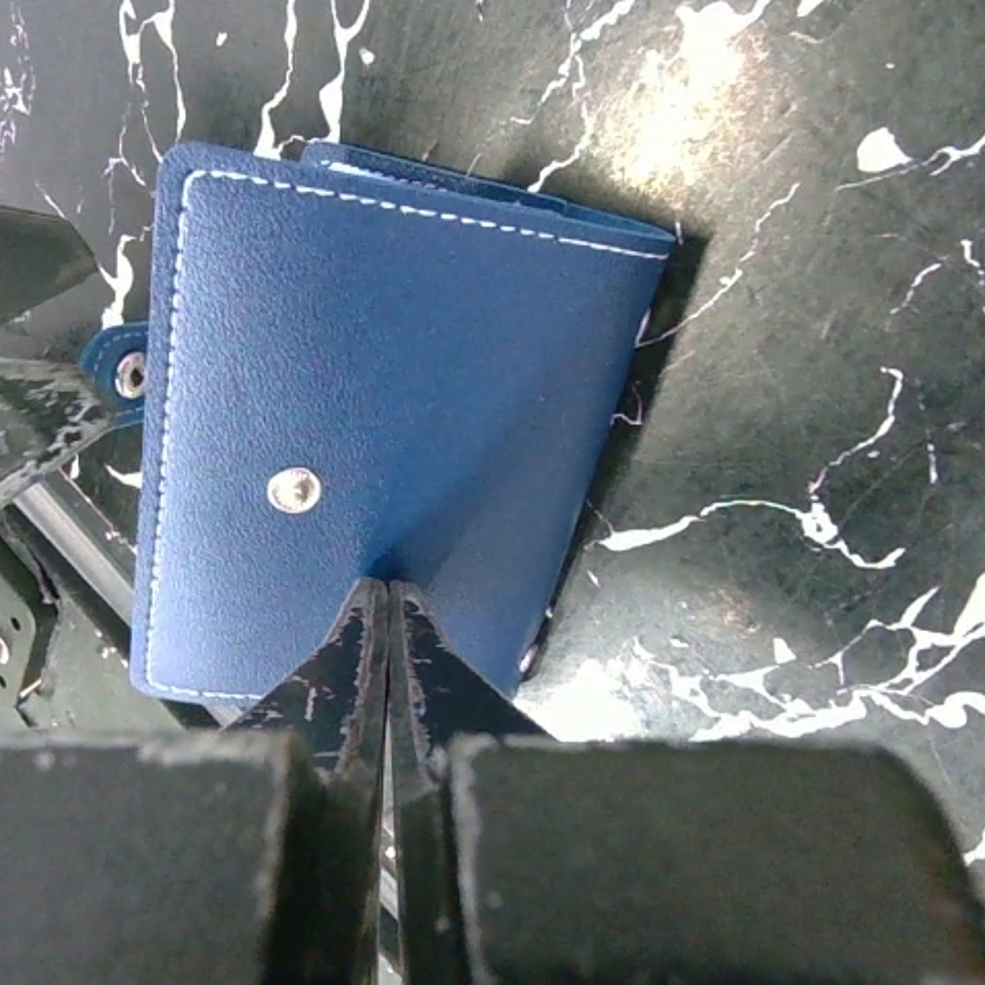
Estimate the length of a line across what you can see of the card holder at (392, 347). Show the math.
Physical span ≈ 7.9 cm
Edges: (142, 417), (605, 444)
Span in pixels = sqrt((605 - 142)^2 + (444 - 417)^2) = 464 px
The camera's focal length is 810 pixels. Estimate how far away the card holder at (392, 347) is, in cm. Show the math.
Depth = focal length * physical span / span in pixels = 810 * 7.9 / 464 = 13.8 cm
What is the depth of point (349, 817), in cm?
4.5
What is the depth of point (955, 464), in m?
0.121
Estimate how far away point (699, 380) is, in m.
0.139
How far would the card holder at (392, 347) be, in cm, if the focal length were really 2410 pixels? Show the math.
Depth = focal length * physical span / span in pixels = 2410 * 7.9 / 464 = 41.0 cm
